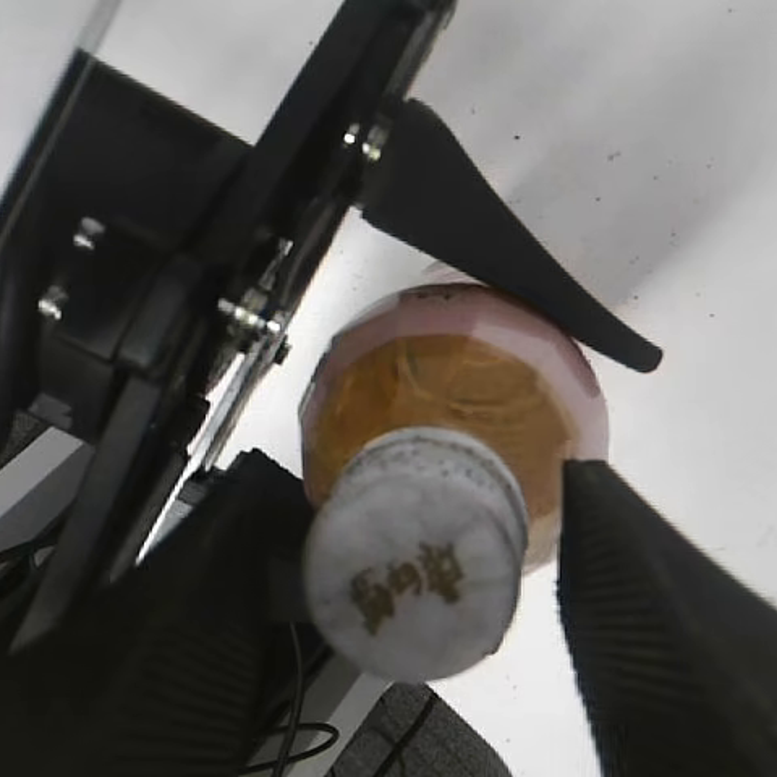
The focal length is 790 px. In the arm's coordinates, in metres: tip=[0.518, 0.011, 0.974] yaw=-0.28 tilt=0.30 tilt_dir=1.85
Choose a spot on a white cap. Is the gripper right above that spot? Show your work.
White cap: at (413, 565)
Spot straight below the gripper: (417, 525)
Gap right in the picture ≈ 0.003 m
Gap up in the picture ≈ 0.004 m
Picture right, in the arm's axes = (cos(yaw), sin(yaw)) = (cos(-0.28), sin(-0.28)) = (0.961, -0.276)
Picture up, in the arm's axes = (-sin(yaw), cos(yaw)) = (0.276, 0.961)
Move = gap right × picture right + gap up × picture up = 0.003 × (0.961, -0.276) + 0.004 × (0.276, 0.961) = (0.004, 0.003) m
New position = tip + move = (0.518, 0.011) + (0.004, 0.003) = (0.522, 0.014) m
Distance to move = √(0.004² + 0.003²) = 0.005 m
Lined up (within 0.02 m)? 0.005 < 0.02, so yes
